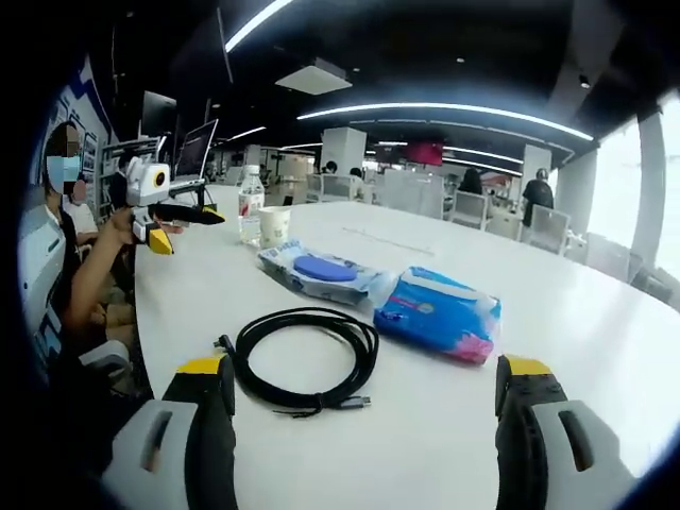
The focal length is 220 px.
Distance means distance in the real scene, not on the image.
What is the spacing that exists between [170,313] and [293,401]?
0.688ft

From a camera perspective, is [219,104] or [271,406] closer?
[271,406]

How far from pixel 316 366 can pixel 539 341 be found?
0.975 ft

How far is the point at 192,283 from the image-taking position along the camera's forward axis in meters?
0.286

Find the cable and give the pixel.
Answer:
[303,356]

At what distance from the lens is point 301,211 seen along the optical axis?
875 mm

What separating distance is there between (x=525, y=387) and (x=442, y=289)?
0.592ft

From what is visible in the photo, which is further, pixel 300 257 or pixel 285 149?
pixel 285 149

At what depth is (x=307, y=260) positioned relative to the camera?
37.5 cm

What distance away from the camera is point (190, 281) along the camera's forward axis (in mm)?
292

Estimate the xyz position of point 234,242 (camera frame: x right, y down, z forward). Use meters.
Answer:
(-0.298, -0.039, 0.478)

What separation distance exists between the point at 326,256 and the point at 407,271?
195mm

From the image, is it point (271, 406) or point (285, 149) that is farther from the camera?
point (285, 149)

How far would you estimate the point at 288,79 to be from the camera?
2.524 metres

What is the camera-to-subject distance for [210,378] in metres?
0.070

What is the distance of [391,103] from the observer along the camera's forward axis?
347.2 cm

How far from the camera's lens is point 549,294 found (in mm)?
371

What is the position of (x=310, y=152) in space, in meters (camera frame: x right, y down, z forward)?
(-1.194, -2.602, 4.996)
